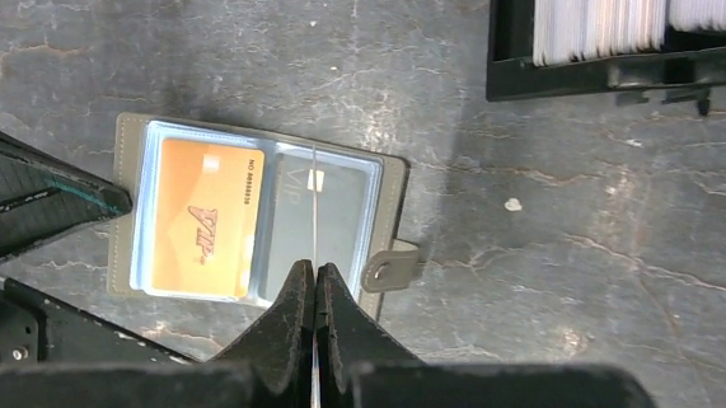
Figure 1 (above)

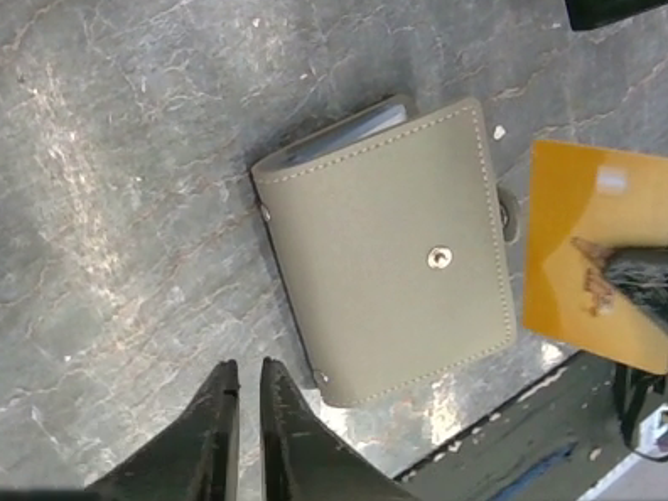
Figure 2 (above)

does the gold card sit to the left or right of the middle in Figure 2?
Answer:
right
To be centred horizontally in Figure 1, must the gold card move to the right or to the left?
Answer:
right
